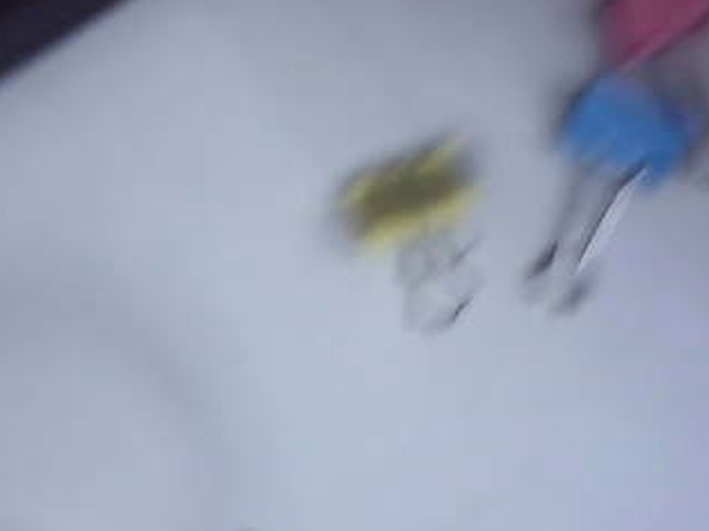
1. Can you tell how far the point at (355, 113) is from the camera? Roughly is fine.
About 227 mm.
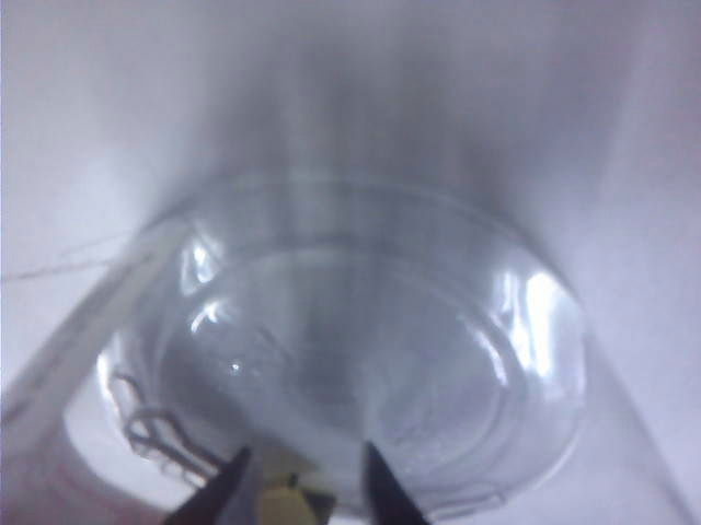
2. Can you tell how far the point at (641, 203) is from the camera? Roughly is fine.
About 109 mm.
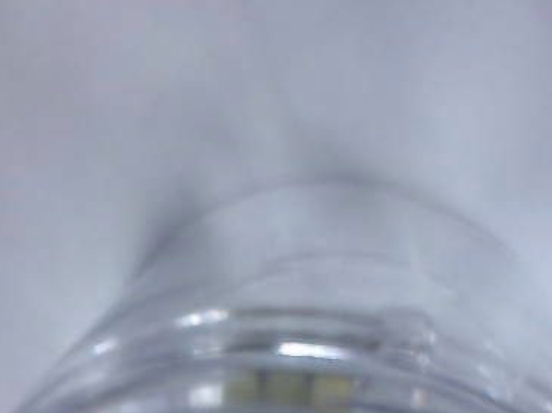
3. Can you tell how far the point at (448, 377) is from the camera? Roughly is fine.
About 128 mm.
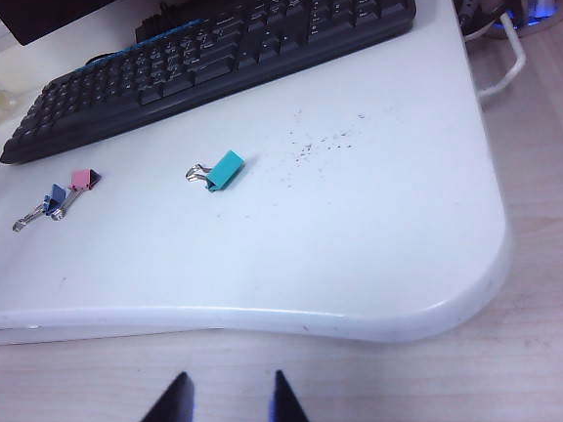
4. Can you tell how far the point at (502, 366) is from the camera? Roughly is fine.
About 202 mm.
